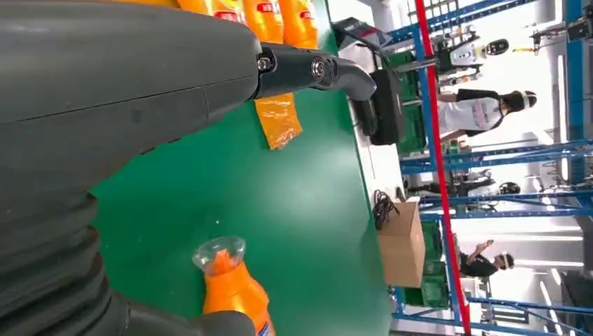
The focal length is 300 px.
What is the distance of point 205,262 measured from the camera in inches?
13.32

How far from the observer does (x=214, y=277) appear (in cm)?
33.3

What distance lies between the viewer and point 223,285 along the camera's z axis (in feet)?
1.087

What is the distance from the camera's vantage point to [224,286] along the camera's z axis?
331 millimetres

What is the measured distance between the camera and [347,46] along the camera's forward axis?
0.915 meters

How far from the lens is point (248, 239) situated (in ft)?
1.423

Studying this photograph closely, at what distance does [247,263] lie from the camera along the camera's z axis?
428 millimetres

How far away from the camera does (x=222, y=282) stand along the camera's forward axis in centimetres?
33.2

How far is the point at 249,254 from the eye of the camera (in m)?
0.432
